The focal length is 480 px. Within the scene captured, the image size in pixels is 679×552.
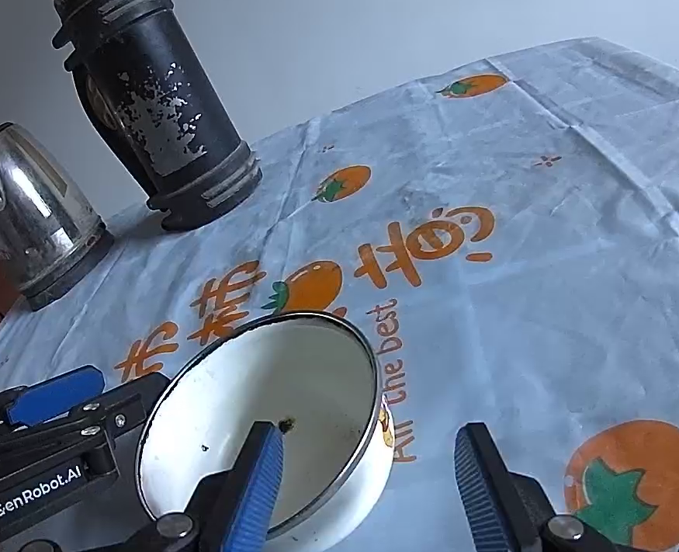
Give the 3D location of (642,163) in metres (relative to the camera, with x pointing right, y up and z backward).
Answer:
(0.202, 0.080, -0.270)

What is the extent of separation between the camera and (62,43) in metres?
0.404

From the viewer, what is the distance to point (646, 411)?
0.148 metres

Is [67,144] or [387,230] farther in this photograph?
[67,144]

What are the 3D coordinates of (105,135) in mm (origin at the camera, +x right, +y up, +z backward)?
(-268, 164, -483)

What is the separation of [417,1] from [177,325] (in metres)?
1.539

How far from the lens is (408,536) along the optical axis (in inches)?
6.00

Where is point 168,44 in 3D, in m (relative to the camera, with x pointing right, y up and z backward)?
(-0.171, 0.231, -0.413)

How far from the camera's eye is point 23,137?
513 millimetres

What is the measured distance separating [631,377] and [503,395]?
55 millimetres

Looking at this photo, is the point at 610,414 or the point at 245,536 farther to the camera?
the point at 610,414

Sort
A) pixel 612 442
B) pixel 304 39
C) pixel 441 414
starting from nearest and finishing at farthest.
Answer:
pixel 612 442 → pixel 441 414 → pixel 304 39

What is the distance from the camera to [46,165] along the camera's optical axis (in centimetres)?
53.7

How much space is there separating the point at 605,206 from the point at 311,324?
18.8 cm

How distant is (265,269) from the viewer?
1.158ft

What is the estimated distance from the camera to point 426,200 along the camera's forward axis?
1.106 feet

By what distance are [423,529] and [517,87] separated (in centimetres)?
46.2

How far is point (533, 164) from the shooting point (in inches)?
12.66

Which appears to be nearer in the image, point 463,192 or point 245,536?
point 245,536

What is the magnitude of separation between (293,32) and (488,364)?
1635 mm

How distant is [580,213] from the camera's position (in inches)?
10.05

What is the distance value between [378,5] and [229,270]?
4.792ft

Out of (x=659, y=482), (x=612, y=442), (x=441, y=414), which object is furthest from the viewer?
(x=441, y=414)
